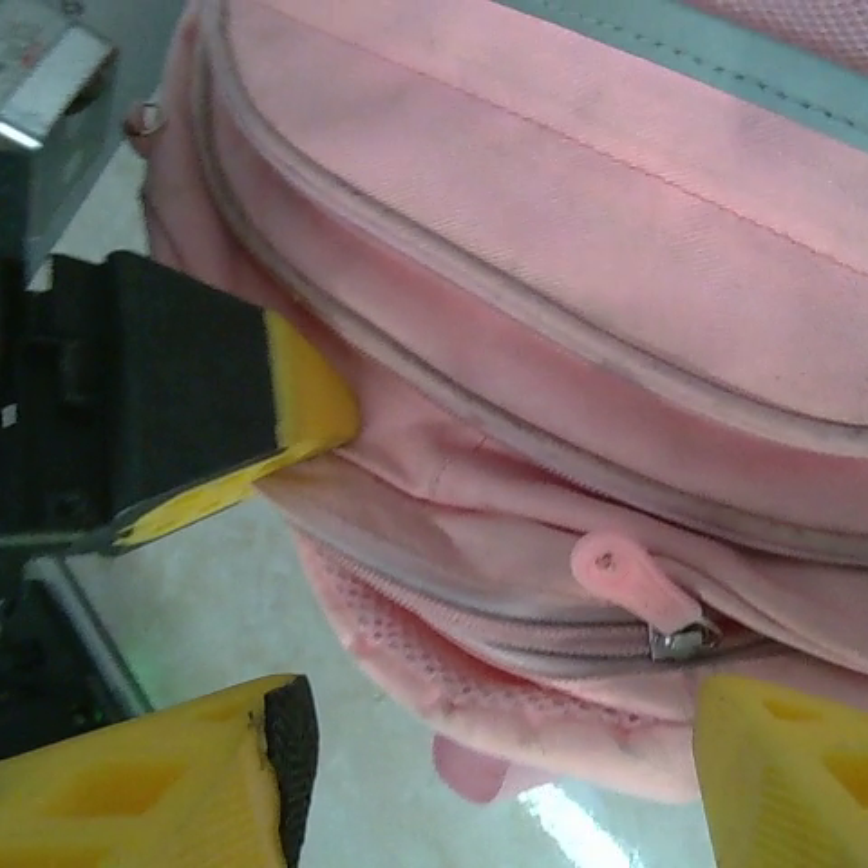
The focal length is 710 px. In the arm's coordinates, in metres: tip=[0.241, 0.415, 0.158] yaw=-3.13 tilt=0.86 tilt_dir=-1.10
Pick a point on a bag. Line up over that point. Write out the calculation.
Bag: pixel (680, 235)
Where the gripper would land: (636, 690)
Gap right in the image: about 0.022 m
Gap up in the image: about 0.085 m
Image right, in the arm's axes = (cos(yaw), sin(yaw)) = (cos(-3.13), sin(-3.13)) = (-1.000, -0.012)
Image up, in the arm's axes = (-sin(yaw), cos(yaw)) = (0.012, -1.000)
Move = gap right * image right + gap up * image up = 0.022 * (-1.000, -0.012) + 0.085 * (0.012, -1.000) = (-0.021, -0.085) m
New position = tip + move = (0.241, 0.415) + (-0.021, -0.085) = (0.220, 0.330) m
Distance to move = sqrt((-0.021)^2 + (-0.085)^2) = 0.088 m
Already lined up (within 0.02 m)? 0.088 >= 0.02, so no
